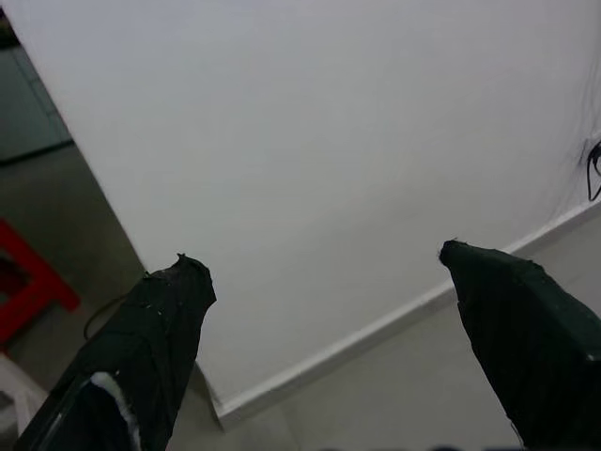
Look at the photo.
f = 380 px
**What is the depth value of the spot at (x=391, y=340)?**
About 91.8 cm

**In this image, which is closer: the spot at (x=130, y=349) or the spot at (x=145, y=170)?**
The spot at (x=130, y=349)

**Does the spot at (x=548, y=194) lie farther from the camera than the spot at (x=524, y=150)? Write 1 for yes and 0 for no.**
1

**The spot at (x=240, y=163) and the spot at (x=541, y=143): which is further from the camera?**
The spot at (x=541, y=143)

**For the log: distance between the spot at (x=541, y=143) and the spot at (x=524, y=150)?**
About 5.5 cm

